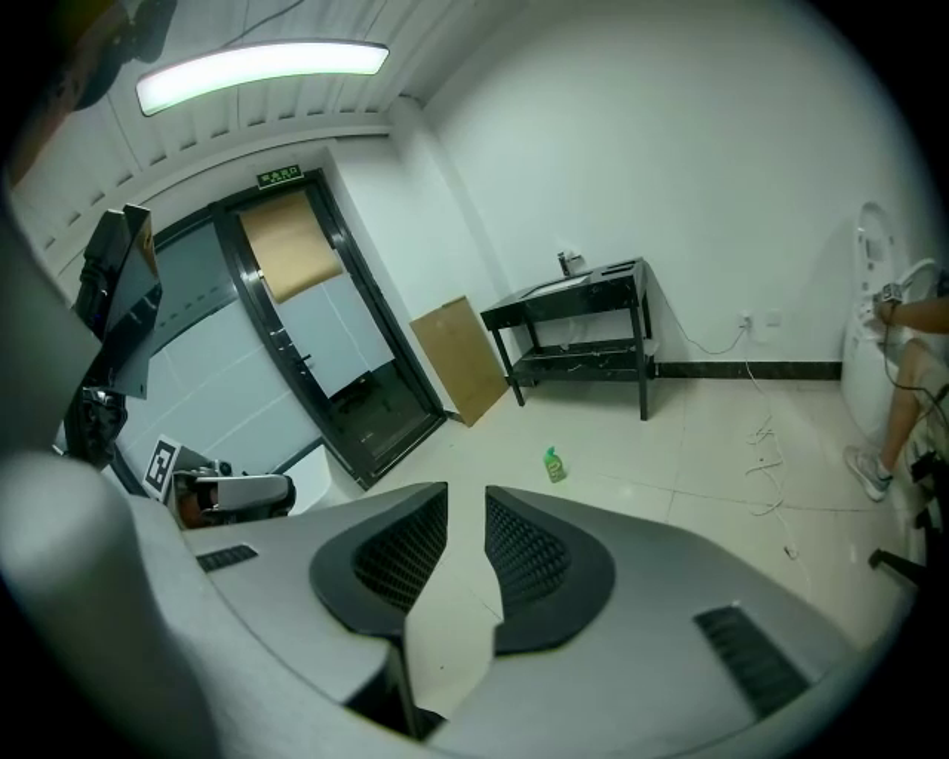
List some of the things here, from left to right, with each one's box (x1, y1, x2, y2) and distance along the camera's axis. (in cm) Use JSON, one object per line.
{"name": "black framed glass door", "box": [212, 172, 443, 486], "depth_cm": 140.6}
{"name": "brown cardboard sheet", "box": [240, 191, 343, 302], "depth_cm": 124.1}
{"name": "brown cardboard sheet", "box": [411, 296, 507, 427], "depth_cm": 178.4}
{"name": "black metal table", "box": [480, 258, 655, 421], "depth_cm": 83.7}
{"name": "green spray bottle", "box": [544, 446, 566, 483], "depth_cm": 102.5}

